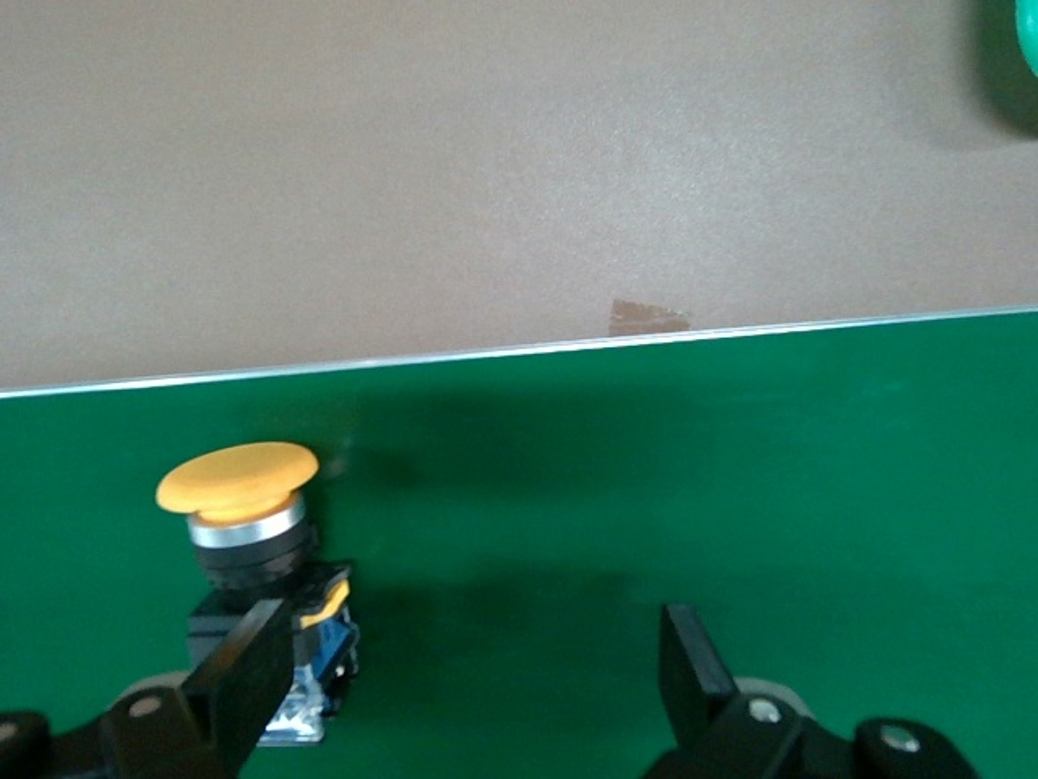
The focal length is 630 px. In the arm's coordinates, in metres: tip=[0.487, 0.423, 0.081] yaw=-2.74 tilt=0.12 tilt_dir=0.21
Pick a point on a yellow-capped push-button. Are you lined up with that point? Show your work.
Yellow-capped push-button: at (252, 560)
Where the gripper would land: (492, 592)
Gap right in the picture ~ -0.063 m
Gap up in the picture ~ 0.015 m
Picture right, in the arm's axes = (cos(yaw), sin(yaw)) = (cos(-2.74), sin(-2.74)) = (-0.920, -0.391)
Picture up, in the arm's axes = (-sin(yaw), cos(yaw)) = (0.391, -0.920)
Move = gap right * picture right + gap up * picture up = -0.063 * (-0.920, -0.391) + 0.015 * (0.391, -0.920) = (0.064, 0.011) m
New position = tip + move = (0.487, 0.423) + (0.064, 0.011) = (0.551, 0.434) m
Distance to move = sqrt(0.064**2 + 0.011**2) = 0.065 m
Lined up (within 0.02 m)? 0.065 >= 0.02, so no
